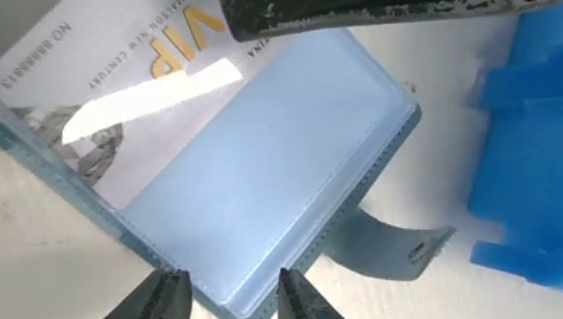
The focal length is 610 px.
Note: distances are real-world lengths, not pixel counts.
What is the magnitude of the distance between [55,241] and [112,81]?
2.02 inches

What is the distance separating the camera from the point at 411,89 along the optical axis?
0.229 meters

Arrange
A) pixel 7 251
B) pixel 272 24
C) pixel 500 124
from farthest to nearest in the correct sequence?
pixel 500 124 > pixel 7 251 > pixel 272 24

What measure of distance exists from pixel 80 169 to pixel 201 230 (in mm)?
44

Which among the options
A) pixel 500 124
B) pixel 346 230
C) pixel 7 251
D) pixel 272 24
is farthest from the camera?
pixel 500 124

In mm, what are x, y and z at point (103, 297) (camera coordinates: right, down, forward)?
(-56, 43, 183)

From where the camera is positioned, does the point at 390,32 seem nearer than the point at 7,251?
No

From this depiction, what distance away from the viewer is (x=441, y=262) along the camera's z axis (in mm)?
239

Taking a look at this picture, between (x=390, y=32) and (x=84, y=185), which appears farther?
(x=390, y=32)

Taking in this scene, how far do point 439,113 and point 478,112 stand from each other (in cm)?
1.9

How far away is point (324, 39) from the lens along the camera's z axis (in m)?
0.210

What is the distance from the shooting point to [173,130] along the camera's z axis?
0.190 m

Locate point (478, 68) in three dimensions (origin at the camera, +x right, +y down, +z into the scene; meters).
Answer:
(0.075, -0.034, 0.241)

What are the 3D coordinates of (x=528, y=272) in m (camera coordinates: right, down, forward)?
(0.079, 0.036, 0.197)

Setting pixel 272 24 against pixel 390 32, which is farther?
pixel 390 32

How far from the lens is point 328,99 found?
0.697 ft

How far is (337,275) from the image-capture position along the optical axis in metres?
0.219

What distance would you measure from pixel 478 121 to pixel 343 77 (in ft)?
0.208

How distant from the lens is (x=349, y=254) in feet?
0.687

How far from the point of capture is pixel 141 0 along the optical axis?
0.184 m

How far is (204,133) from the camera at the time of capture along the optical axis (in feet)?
0.638

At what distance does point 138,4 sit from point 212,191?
62 mm

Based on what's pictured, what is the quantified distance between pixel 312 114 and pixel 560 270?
0.301 feet
